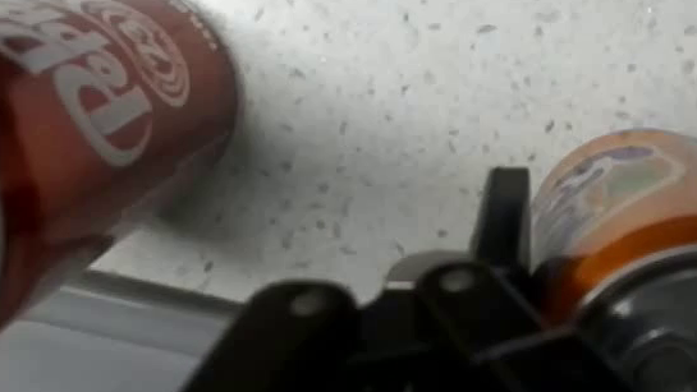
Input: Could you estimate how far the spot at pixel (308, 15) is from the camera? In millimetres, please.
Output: 236
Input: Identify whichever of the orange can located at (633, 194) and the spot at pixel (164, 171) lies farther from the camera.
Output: spot at pixel (164, 171)
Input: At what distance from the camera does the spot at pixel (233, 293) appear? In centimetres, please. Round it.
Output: 26
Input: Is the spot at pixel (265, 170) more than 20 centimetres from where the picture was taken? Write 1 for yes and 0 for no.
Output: 1
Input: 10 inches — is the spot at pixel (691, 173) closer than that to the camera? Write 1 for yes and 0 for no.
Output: 1
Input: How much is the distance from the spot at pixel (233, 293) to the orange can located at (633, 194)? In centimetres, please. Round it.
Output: 14
